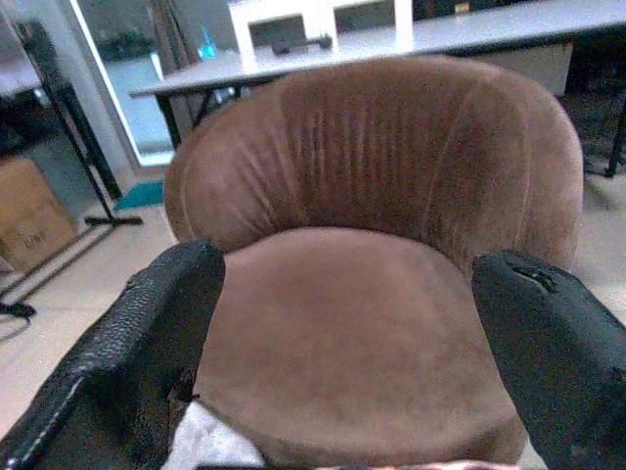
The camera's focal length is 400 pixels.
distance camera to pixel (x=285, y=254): 0.889 metres
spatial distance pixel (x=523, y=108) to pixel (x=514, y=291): 0.679 metres
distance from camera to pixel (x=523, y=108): 0.651 metres
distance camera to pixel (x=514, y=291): 0.082 metres
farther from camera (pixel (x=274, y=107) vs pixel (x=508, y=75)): pixel (x=274, y=107)
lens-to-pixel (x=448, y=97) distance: 0.767 metres
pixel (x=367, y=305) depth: 0.696 metres
